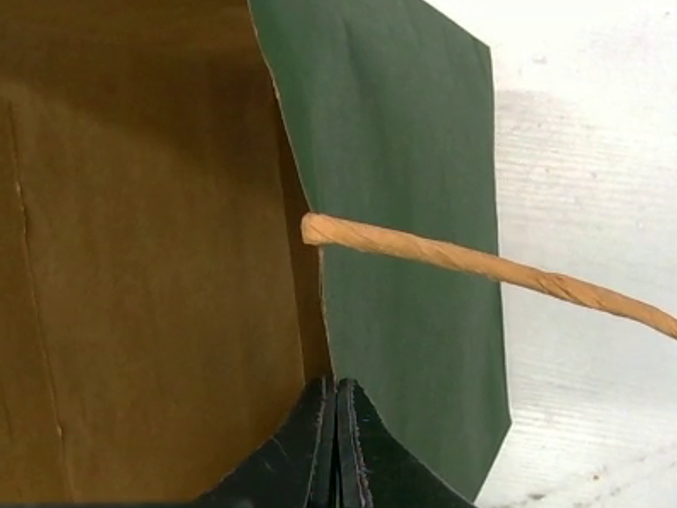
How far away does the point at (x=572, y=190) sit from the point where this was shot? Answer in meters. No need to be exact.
Roughly 0.41 m.
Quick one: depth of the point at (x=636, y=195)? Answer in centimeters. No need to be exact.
Close to 40 cm.
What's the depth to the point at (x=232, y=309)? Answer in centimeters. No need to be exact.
I'd estimate 32 cm.
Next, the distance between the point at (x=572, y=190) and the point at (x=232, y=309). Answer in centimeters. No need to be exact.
Close to 22 cm.
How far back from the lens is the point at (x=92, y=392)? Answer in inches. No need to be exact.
I'd estimate 9 in.
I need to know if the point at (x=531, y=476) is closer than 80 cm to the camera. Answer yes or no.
Yes
